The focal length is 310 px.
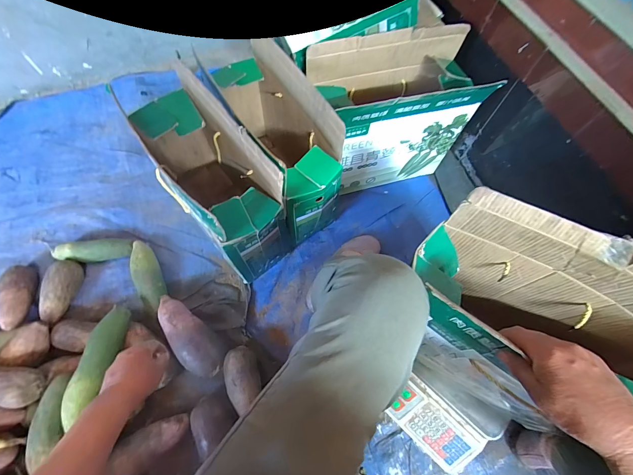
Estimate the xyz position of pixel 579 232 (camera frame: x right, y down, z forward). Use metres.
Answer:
(0.300, -0.006, 0.358)

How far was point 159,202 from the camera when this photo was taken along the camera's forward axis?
33.37 inches

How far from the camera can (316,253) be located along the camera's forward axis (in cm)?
80.9

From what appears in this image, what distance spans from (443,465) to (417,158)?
26.49 inches

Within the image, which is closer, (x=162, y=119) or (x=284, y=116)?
(x=162, y=119)

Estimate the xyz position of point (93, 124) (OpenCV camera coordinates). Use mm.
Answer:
(-645, -329, 905)

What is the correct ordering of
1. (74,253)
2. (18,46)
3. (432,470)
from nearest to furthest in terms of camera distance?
(432,470)
(74,253)
(18,46)

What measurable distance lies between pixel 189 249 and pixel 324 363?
0.587 m

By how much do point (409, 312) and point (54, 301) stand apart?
2.557ft

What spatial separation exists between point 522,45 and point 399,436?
2.587 ft

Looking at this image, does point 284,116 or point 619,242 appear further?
point 284,116

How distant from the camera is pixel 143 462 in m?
0.580

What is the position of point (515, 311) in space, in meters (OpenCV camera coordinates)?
(0.360, 0.134, 0.568)

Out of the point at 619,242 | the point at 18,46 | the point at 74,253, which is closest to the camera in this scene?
the point at 619,242

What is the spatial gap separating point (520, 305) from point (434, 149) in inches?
16.04

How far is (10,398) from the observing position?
55.1 cm

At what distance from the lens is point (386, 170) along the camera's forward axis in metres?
0.802

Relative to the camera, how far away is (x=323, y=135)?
1.979 ft

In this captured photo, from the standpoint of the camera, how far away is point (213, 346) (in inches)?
25.90

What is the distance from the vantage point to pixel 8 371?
575 mm

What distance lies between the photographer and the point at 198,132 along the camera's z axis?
0.771 metres

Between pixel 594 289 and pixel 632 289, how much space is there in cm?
3.9

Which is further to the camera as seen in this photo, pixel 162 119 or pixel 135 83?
pixel 135 83
